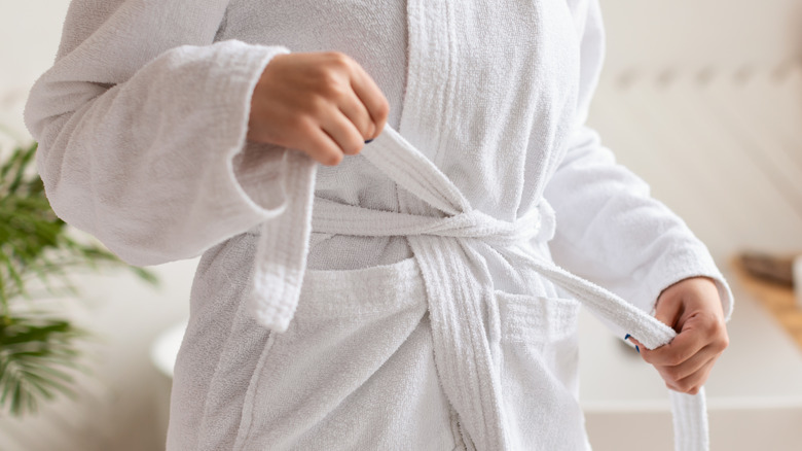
Estimate how far from the lens the robe pocket at (361, 291) is.
[a] 2.48 m
[b] 1.22 m
[c] 5.05 m
b
Estimate how far from the lens the spot at (436, 183) is.
[a] 2.61 m
[b] 5.52 m
[c] 1.24 m
c
Estimate how far from the lens the spot at (512, 37) is.
[a] 1.28 m
[b] 2.01 m
a
Estimate how far from the lens the spot at (342, 370) is.
[a] 1.23 m
[b] 0.18 m
[c] 0.34 m
[d] 0.64 m
a
Estimate how far from the lens the spot at (212, 104) is.
[a] 1.05 m
[b] 0.54 m
a
